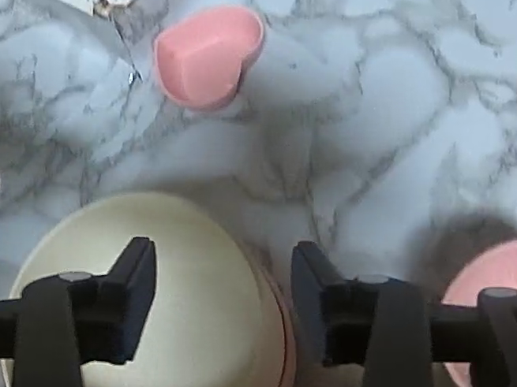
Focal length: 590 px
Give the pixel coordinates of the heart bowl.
column 210, row 57
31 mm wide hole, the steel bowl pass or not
steel bowl not visible
